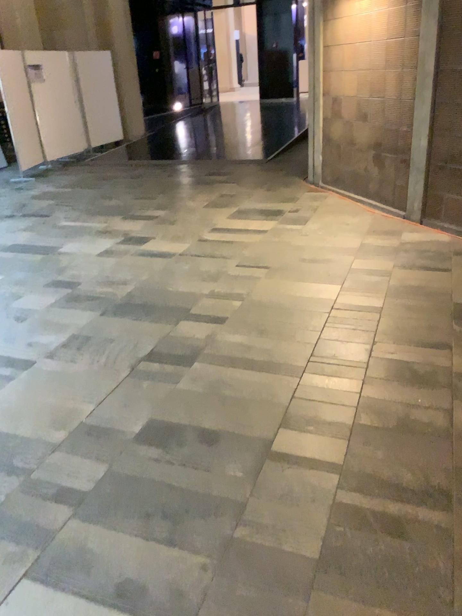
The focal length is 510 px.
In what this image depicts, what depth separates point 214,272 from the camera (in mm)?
4008

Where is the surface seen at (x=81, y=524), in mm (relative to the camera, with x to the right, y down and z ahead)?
(-537, 810, 1849)

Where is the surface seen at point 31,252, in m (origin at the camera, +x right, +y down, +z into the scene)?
(-1.87, -0.46, 4.79)

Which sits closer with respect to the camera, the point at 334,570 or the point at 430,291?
the point at 334,570

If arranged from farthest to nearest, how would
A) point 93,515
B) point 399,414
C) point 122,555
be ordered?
point 399,414 > point 93,515 > point 122,555

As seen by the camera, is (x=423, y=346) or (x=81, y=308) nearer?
(x=423, y=346)

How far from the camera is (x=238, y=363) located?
110 inches

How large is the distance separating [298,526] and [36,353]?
195 cm

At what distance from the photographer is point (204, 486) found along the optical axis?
1982 millimetres

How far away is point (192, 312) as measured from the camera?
338 centimetres

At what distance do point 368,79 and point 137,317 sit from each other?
3.35 m

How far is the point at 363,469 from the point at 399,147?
3.63 m

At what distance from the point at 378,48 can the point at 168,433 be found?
13.6 feet

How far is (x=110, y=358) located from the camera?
293 cm

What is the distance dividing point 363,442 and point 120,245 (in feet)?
10.8

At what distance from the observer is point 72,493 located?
78.5 inches

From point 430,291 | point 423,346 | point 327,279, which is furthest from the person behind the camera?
point 327,279

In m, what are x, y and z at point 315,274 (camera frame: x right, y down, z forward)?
(0.64, -0.20, 3.83)

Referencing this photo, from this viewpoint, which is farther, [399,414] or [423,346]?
[423,346]

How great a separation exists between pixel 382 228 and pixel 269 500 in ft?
11.2

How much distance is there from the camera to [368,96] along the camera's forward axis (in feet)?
16.3

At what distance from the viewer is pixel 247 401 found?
8.08 ft

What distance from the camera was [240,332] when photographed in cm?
310
